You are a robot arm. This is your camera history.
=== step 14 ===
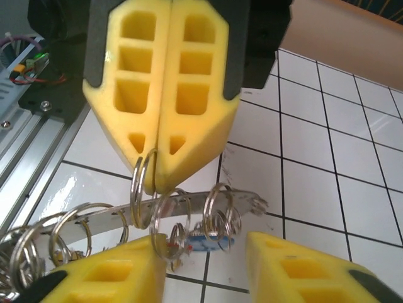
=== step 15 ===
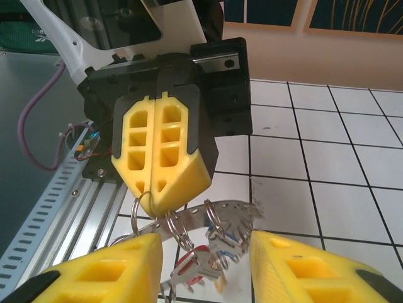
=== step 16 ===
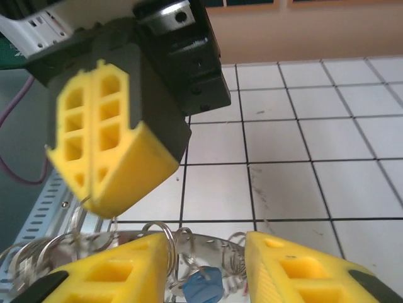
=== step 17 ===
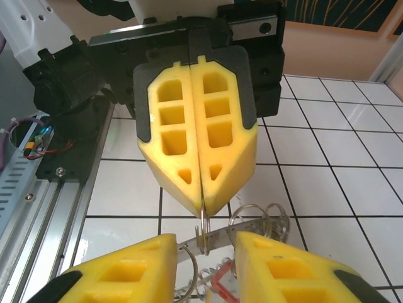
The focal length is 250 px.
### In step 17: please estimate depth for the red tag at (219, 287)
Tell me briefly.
It's about 11.3 in away.

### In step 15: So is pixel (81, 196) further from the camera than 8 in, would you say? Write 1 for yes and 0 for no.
1

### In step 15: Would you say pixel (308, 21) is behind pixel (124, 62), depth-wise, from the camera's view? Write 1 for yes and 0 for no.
1

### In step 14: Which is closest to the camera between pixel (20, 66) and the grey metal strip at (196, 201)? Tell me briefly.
I'd say the grey metal strip at (196, 201).

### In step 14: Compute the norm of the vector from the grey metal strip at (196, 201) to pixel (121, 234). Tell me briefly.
Roughly 8.2 in.

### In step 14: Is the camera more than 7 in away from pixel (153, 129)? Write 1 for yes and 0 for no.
0

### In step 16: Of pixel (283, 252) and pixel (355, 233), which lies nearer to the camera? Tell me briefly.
Pixel (283, 252) is in front.

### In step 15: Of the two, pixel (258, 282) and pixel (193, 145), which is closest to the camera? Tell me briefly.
Pixel (258, 282) sits closer.

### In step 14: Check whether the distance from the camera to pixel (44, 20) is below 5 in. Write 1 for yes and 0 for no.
0

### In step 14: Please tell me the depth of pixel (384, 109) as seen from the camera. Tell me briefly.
Pixel (384, 109) sits about 21.7 in away.

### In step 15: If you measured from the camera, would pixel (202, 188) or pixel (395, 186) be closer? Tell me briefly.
Pixel (202, 188), it seems.

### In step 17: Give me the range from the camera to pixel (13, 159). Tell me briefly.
Close to 14.6 in.

